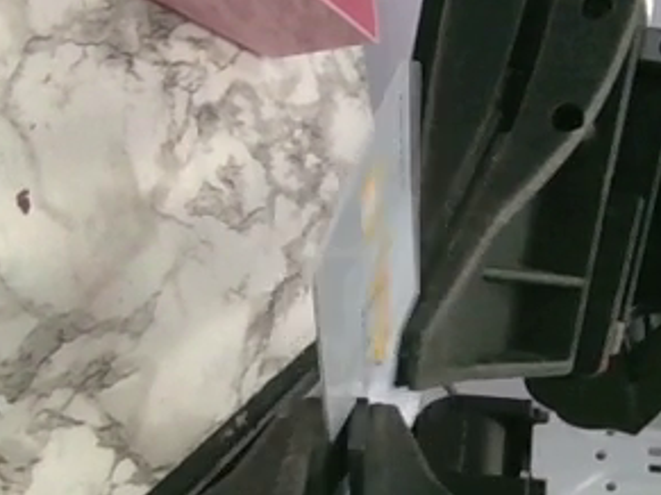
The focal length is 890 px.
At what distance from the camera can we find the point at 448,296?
179 millimetres

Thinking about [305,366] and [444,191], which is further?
[305,366]

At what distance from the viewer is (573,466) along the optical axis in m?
0.464

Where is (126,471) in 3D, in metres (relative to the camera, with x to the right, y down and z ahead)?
(-0.089, 0.098, 0.388)

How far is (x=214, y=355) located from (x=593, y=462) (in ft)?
0.690

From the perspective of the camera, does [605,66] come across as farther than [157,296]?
No

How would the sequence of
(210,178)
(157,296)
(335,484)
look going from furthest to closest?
(210,178) > (157,296) > (335,484)

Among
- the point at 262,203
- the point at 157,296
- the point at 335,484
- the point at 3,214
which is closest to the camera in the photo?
the point at 335,484

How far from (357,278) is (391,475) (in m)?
0.046

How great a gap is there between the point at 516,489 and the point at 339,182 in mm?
289

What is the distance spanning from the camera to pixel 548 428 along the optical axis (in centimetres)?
48.3

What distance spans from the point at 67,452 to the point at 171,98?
0.611 ft

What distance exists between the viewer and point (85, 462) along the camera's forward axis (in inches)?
14.26

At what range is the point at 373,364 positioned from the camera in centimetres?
15.6

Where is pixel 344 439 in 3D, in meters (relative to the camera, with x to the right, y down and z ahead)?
(0.002, 0.030, 0.135)

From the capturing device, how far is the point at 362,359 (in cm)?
14.9

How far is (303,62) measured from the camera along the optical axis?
24.56 inches

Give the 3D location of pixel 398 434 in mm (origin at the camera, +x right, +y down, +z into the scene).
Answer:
(9, 26, 121)

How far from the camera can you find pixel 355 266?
0.143 m

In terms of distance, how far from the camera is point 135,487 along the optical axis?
393 mm

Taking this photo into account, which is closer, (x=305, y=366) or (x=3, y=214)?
(x=3, y=214)

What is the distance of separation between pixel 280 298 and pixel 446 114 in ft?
1.146

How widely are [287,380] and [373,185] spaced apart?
41.6cm
